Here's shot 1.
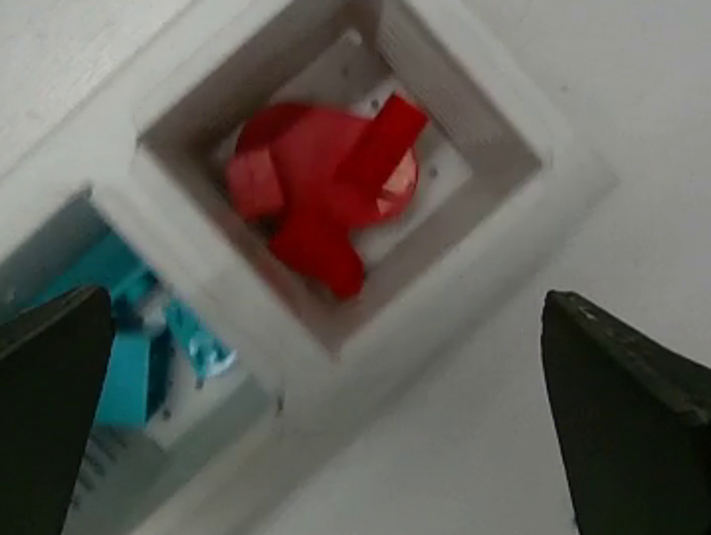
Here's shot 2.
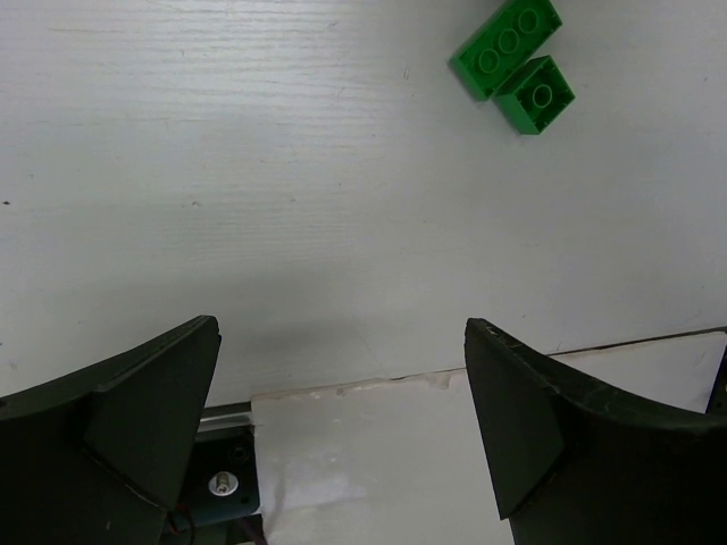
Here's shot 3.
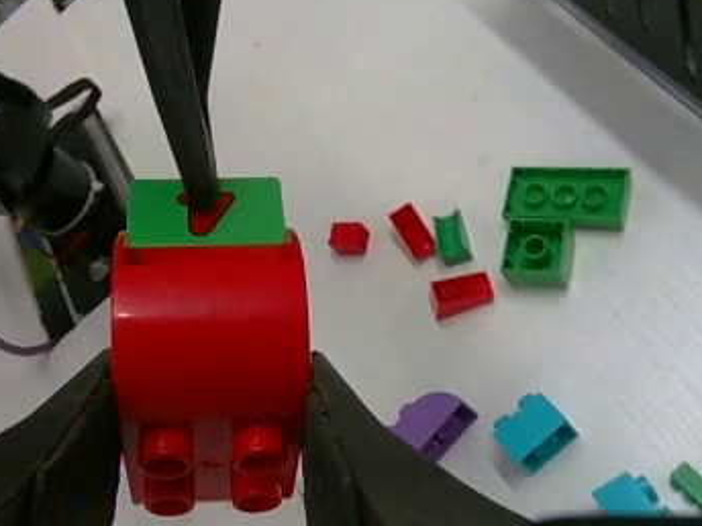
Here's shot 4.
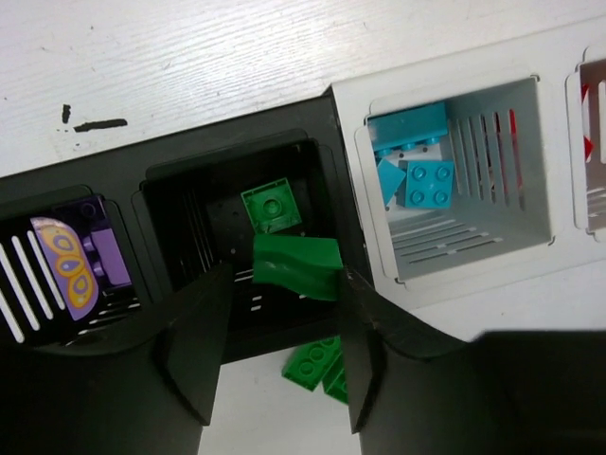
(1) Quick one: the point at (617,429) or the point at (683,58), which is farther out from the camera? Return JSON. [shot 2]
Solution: {"estimate": "point at (683,58)"}
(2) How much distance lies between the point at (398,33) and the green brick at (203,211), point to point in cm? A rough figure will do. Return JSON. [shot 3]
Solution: {"estimate_cm": 46}
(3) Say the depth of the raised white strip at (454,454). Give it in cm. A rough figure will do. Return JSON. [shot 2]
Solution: {"estimate_cm": 35}
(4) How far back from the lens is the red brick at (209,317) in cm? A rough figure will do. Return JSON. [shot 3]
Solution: {"estimate_cm": 13}
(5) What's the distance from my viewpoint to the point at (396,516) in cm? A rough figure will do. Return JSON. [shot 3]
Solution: {"estimate_cm": 7}
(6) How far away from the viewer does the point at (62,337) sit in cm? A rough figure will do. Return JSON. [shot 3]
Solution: {"estimate_cm": 59}
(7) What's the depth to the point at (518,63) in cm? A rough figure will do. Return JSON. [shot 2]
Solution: {"estimate_cm": 26}
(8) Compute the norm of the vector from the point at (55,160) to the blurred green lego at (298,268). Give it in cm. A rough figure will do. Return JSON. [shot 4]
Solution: {"estimate_cm": 23}
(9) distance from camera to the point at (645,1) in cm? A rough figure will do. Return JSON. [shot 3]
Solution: {"estimate_cm": 41}
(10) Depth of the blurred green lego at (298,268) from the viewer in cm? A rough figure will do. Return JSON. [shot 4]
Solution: {"estimate_cm": 14}
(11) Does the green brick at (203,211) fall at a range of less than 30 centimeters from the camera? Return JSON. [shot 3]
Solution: {"estimate": true}
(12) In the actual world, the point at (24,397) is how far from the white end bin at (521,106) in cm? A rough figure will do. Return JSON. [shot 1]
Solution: {"estimate_cm": 13}
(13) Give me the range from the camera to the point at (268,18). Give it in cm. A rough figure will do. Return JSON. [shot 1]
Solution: {"estimate_cm": 19}
